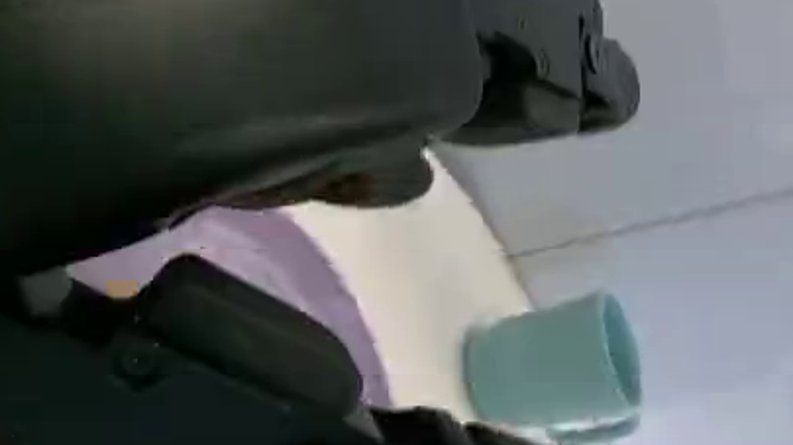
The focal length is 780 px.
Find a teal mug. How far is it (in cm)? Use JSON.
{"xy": [554, 369], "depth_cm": 46.3}
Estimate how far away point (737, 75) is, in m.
0.47
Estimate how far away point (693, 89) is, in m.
0.48
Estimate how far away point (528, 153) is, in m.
0.53
